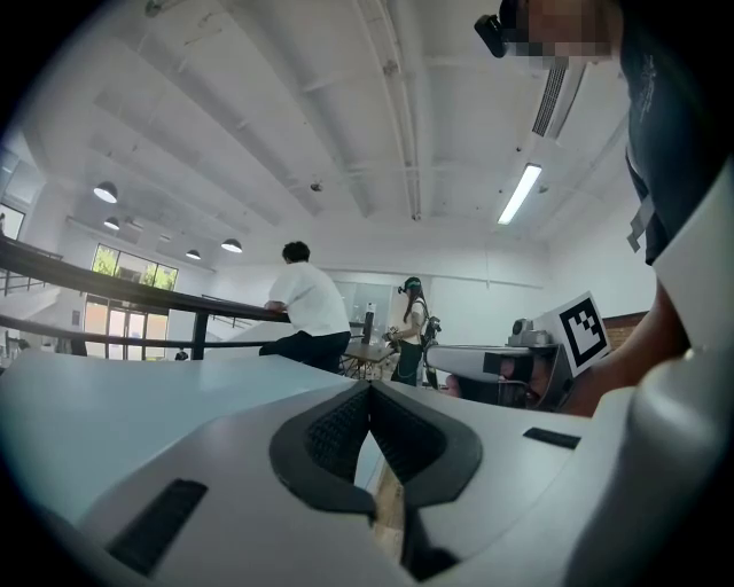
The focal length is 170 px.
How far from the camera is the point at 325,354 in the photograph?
1.16 meters

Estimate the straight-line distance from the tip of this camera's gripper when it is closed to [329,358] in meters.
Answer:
1.22

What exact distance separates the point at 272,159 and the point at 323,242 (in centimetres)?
213.1

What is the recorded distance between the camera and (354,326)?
11.390 ft

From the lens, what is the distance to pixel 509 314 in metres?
2.81

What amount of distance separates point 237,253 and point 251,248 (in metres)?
0.70

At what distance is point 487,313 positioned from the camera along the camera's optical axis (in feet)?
9.64

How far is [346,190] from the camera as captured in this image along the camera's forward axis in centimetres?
302.1

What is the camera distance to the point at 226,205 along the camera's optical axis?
357.3 cm

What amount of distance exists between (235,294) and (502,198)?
23.328ft

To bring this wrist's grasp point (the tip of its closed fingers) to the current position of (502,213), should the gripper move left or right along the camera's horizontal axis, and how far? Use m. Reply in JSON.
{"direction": "right", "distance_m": 2.039}

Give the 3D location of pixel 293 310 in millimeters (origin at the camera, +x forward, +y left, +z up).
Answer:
(1168, 522, -120)

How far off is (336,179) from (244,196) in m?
2.52

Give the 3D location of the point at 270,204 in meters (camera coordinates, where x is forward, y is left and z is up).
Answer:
(3.895, 2.523, 2.316)

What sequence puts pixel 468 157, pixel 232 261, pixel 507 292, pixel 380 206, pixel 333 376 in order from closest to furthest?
pixel 333 376
pixel 468 157
pixel 507 292
pixel 380 206
pixel 232 261

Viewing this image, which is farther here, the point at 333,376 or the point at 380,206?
the point at 380,206

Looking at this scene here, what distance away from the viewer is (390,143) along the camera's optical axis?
7.111ft

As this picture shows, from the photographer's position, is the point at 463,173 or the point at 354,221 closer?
the point at 463,173

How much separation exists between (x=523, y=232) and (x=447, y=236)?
1.80 metres

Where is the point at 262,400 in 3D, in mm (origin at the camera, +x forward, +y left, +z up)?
(447, 331, -340)

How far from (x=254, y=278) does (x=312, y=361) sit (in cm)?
453.5

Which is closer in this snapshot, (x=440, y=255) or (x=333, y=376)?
(x=333, y=376)

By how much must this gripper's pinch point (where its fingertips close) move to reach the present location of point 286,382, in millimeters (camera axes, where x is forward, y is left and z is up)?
(528, 344, -319)

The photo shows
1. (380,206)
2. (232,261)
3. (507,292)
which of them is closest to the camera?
(507,292)

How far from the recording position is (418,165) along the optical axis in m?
2.21

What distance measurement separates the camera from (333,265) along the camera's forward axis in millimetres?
3875

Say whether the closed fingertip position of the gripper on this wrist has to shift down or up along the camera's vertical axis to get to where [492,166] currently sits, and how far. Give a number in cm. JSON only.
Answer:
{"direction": "up", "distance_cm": 199.5}
